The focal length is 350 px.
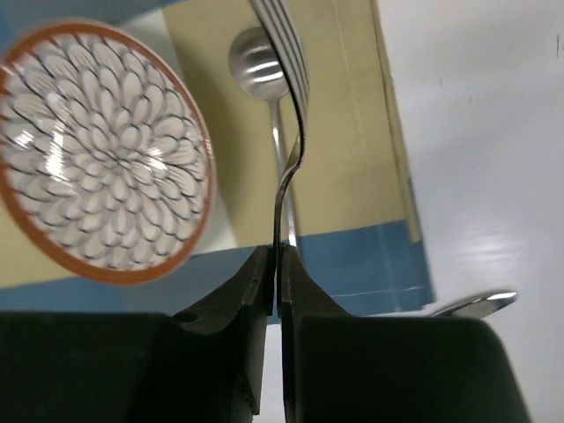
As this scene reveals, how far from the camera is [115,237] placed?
0.31 m

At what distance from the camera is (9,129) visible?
0.950ft

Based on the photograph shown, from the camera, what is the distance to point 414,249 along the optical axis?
0.886 feet

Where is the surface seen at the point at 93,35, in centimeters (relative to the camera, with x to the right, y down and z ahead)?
(-14.2, -12.5, 24.7)

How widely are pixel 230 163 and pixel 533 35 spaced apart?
0.736ft

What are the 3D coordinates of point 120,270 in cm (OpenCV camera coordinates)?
(-14.8, 5.4, 29.9)

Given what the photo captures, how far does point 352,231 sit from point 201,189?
0.406 ft

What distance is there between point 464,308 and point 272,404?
25.5 centimetres

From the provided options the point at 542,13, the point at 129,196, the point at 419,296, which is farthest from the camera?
the point at 129,196

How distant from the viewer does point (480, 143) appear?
0.788 ft

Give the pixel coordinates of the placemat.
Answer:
(352, 132)

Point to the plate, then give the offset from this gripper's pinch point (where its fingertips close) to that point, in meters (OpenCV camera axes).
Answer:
(107, 150), offset (-0.152, -0.070, 0.148)

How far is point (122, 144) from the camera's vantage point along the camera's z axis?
292mm

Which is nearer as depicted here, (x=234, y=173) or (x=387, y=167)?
(x=387, y=167)

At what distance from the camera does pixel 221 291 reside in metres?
0.09

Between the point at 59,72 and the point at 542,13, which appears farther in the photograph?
the point at 59,72

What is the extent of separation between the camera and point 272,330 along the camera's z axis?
0.130 feet

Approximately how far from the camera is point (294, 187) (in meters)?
0.28

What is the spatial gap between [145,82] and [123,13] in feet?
0.17
